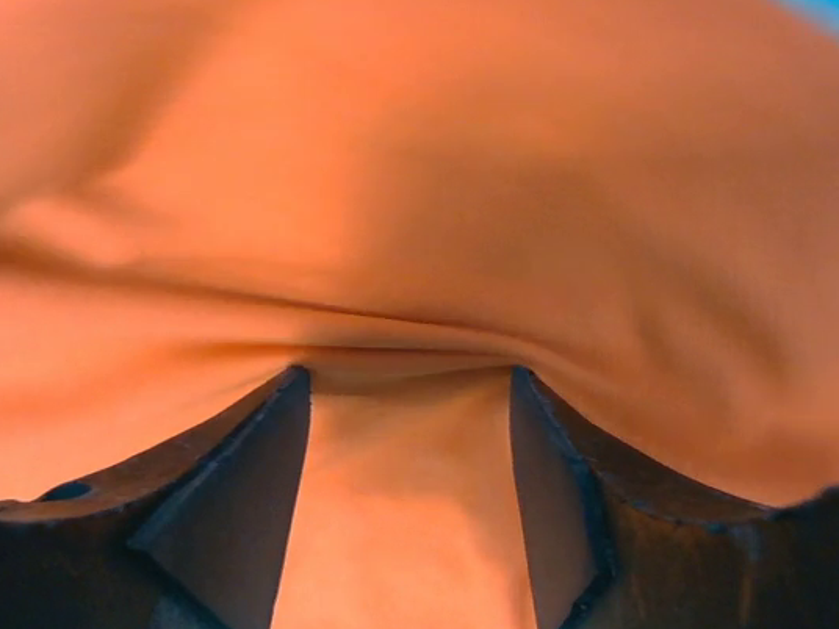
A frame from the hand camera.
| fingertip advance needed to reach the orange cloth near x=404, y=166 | 25mm |
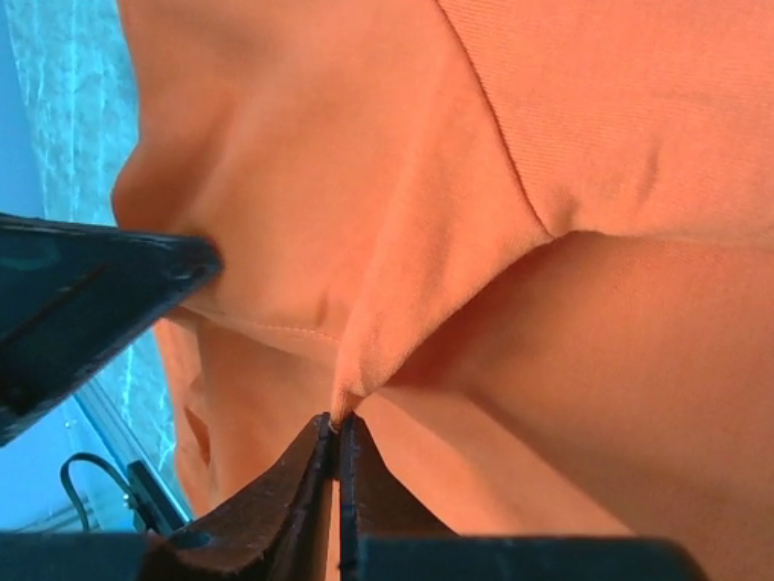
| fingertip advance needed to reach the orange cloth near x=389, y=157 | 36mm |
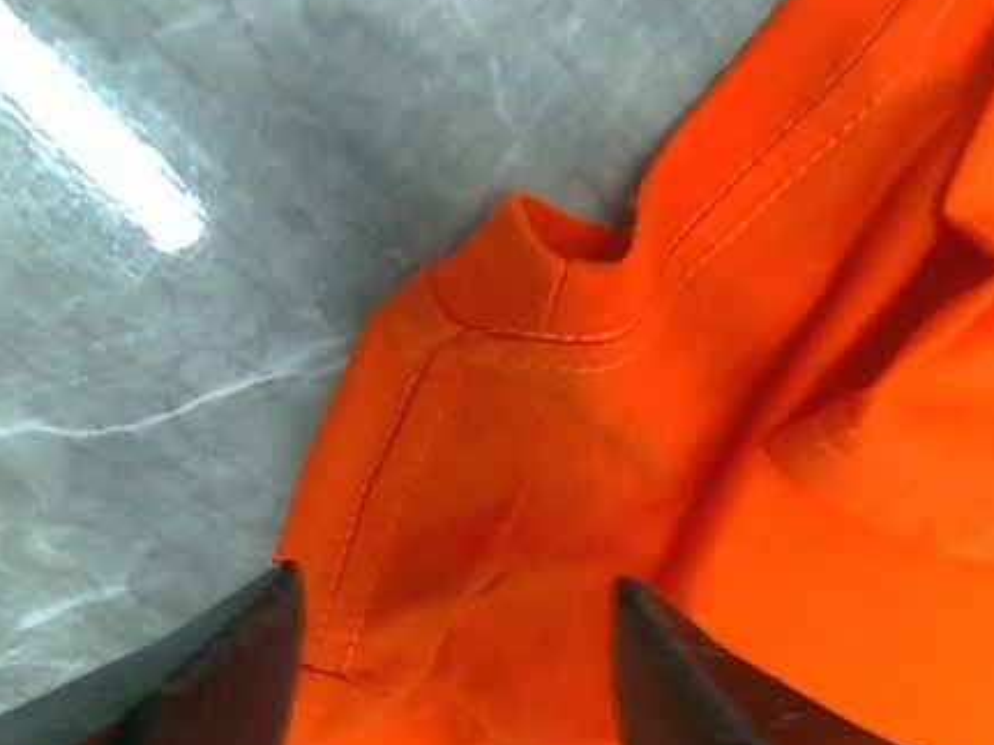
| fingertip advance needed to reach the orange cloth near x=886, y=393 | 53mm |
